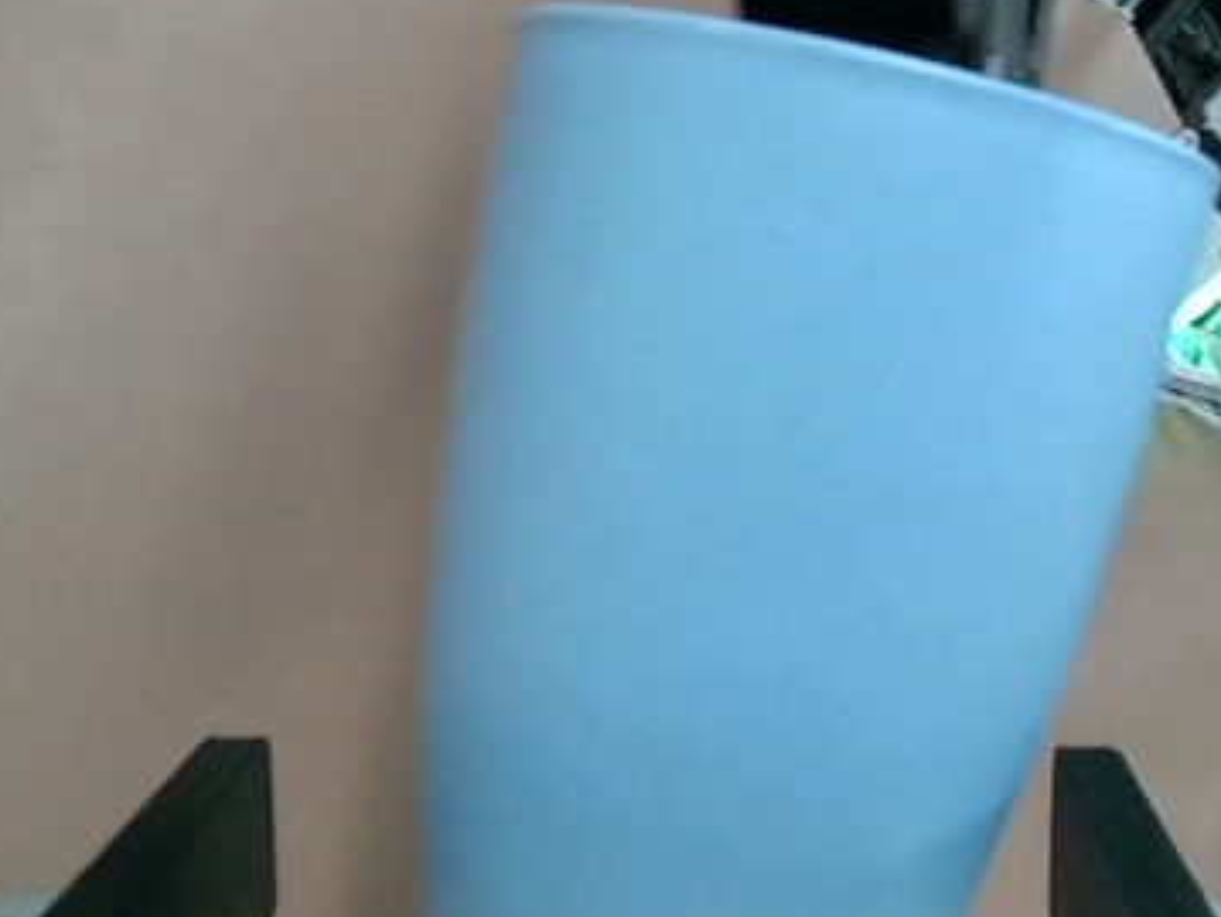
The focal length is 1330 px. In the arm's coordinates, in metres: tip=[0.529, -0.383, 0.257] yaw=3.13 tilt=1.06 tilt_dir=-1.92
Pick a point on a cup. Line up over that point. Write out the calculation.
Cup: pixel (775, 594)
Spot straight below the gripper: (667, 766)
Gap right in the picture ~ -0.007 m (measured in the arm's xy plane; from this camera angle, the point appears right of the landing spot)
Gap up in the picture ~ -0.002 m
Picture right, in the arm's axes = (cos(yaw), sin(yaw)) = (cos(3.13), sin(3.13)) = (-1.000, 0.012)
Picture up, in the arm's axes = (-sin(yaw), cos(yaw)) = (-0.012, -1.000)
Move = gap right * picture right + gap up * picture up = -0.007 * (-1.000, 0.012) + (-0.002) * (-0.012, -1.000) = (0.007, 0.002) m
Goal = tip + move = (0.529, -0.383) + (0.007, 0.002) = (0.536, -0.381) m
Distance to move = sqrt(0.007**2 + 0.002**2) = 0.007 m
Lined up already (within 0.02 m)? 0.007 < 0.02, so yes
